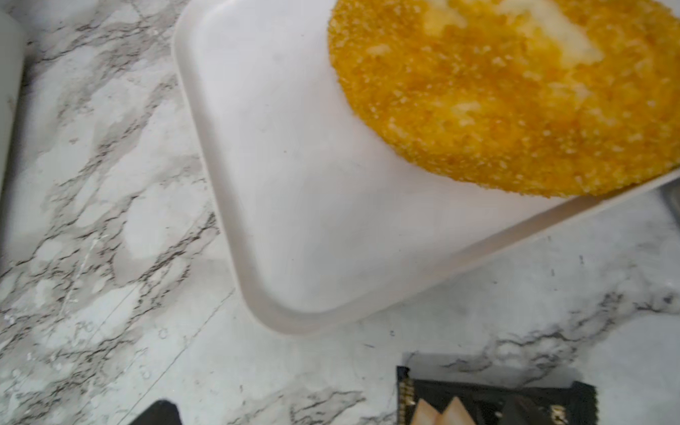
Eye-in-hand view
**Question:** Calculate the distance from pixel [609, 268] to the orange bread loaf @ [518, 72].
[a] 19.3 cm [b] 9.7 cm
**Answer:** [b] 9.7 cm

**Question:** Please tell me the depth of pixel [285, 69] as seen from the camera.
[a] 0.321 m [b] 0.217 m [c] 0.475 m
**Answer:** [b] 0.217 m

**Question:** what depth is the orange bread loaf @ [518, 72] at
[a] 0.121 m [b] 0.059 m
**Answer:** [a] 0.121 m

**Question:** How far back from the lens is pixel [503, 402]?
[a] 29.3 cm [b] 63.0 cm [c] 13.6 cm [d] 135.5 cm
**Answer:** [c] 13.6 cm

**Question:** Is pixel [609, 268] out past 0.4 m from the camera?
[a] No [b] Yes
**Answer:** [a] No

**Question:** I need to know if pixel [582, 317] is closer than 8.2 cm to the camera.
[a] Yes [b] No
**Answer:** [b] No

